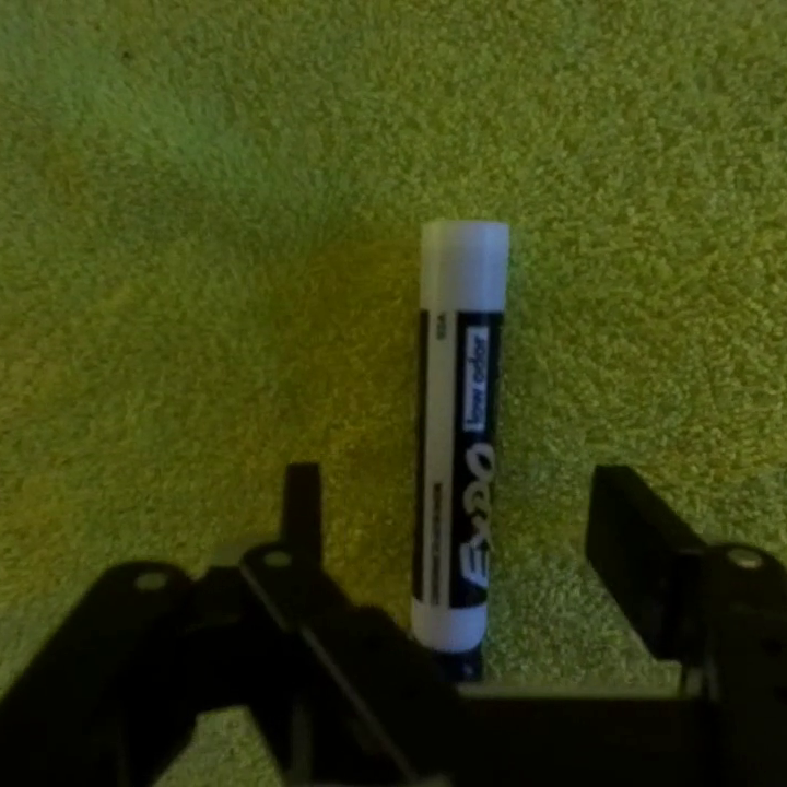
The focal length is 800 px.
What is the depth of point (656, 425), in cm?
17.6
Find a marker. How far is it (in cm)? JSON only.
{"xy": [462, 244], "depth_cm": 16.6}
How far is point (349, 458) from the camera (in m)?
0.192
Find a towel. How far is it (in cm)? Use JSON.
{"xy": [69, 209], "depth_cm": 19.8}
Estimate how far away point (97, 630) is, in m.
0.105
